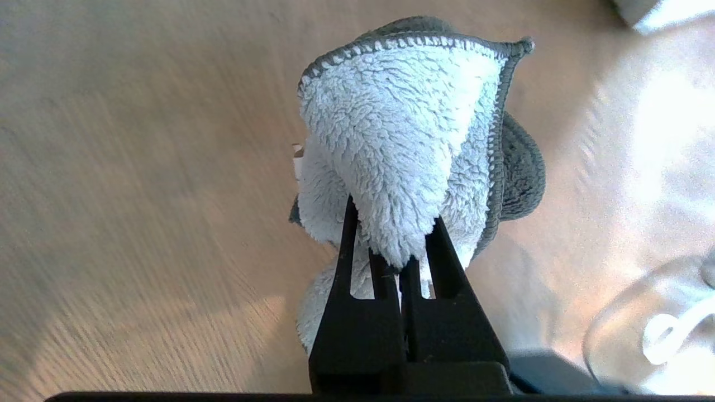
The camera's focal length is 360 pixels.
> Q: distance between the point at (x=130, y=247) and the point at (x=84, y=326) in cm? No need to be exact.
9
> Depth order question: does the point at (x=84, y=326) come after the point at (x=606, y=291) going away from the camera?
No
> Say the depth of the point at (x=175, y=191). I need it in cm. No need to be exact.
31
